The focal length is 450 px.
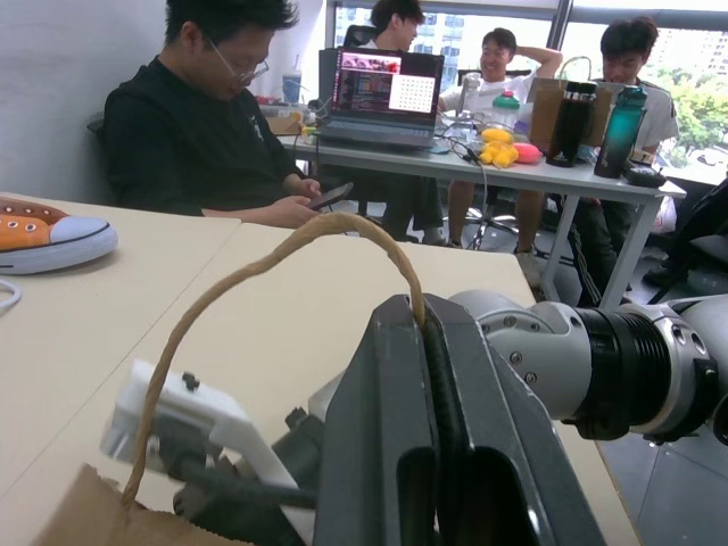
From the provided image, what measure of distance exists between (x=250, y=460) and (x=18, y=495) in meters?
0.203

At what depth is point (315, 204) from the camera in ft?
3.410

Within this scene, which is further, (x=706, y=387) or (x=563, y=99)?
(x=563, y=99)

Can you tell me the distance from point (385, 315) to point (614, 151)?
1.200 metres

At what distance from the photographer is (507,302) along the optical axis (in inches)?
8.78

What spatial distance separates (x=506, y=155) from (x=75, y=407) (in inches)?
41.81

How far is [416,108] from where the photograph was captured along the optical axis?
1.259 metres

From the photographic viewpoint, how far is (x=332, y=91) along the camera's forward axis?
1.347m

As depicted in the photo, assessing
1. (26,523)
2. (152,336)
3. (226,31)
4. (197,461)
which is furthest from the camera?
(226,31)

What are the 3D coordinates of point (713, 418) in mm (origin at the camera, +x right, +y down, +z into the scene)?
(171, 70, 215)

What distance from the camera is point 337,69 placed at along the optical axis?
1252 mm

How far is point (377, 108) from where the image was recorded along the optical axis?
127.9 cm

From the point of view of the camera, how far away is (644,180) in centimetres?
105.0

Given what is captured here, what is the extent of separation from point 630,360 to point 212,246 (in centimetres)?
50.4

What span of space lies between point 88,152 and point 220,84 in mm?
295

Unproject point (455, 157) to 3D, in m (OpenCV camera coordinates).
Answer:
(0.243, -0.313, 1.181)

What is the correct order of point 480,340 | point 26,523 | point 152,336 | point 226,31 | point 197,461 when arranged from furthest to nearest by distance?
point 226,31
point 152,336
point 26,523
point 197,461
point 480,340

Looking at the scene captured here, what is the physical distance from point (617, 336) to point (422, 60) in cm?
115.8

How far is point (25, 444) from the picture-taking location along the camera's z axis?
0.987 ft

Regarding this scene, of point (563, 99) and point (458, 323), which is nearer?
point (458, 323)

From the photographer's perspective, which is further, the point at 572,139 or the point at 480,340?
the point at 572,139

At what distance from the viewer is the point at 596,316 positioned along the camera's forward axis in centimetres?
22.9

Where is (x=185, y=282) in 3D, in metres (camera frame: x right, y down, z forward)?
(-0.201, 0.008, 0.505)
